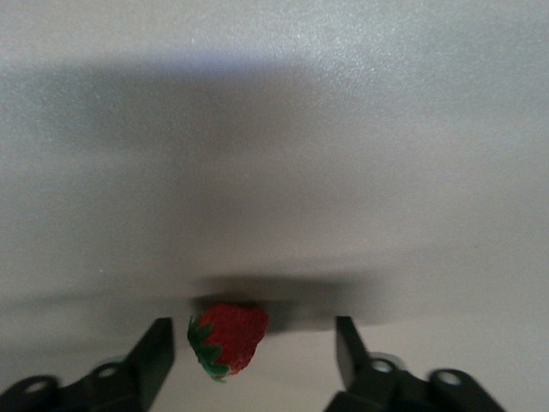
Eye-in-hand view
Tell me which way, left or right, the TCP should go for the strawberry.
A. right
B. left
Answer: B.
